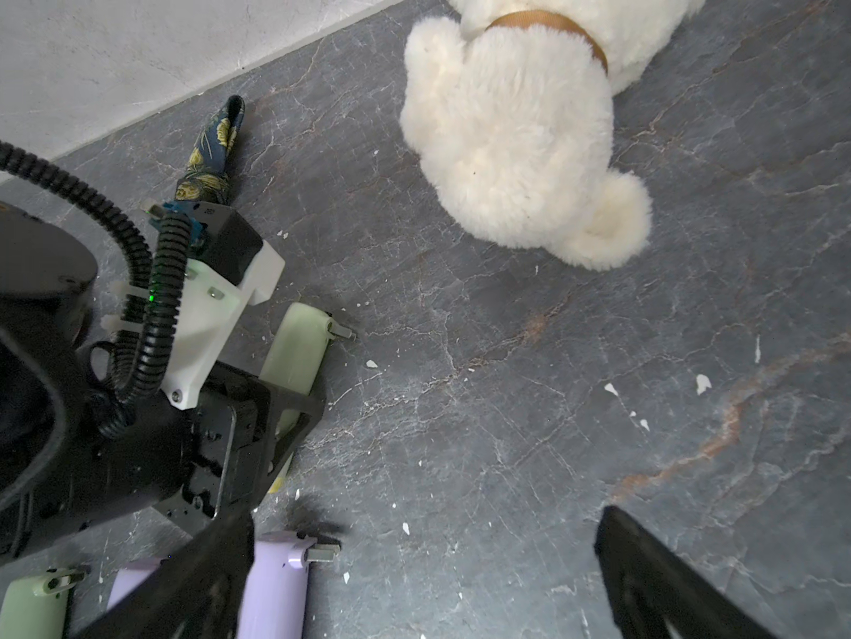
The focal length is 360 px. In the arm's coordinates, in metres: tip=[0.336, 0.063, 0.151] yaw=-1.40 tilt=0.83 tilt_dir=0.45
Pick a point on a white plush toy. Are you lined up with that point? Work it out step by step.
White plush toy: pixel (510, 85)
Spot straight below the gripper: (495, 481)
Error right in the image ≈ 0.029 m
Error up in the image ≈ 0.170 m
Image right, in the arm's axes = (cos(yaw), sin(yaw)) = (cos(-1.40), sin(-1.40)) = (0.170, -0.985)
Image up, in the arm's axes = (-sin(yaw), cos(yaw)) = (0.985, 0.170)
Move = error right × image right + error up × image up = 0.029 × (0.170, -0.985) + 0.170 × (0.985, 0.170) = (0.172, 0.000) m
Target = tip + move = (0.336, 0.063) + (0.172, 0.000) = (0.508, 0.063) m
Distance to move = √(0.172² + 0.000²) = 0.172 m
Lined up (within 0.02 m)? 0.172 ≥ 0.02, so no
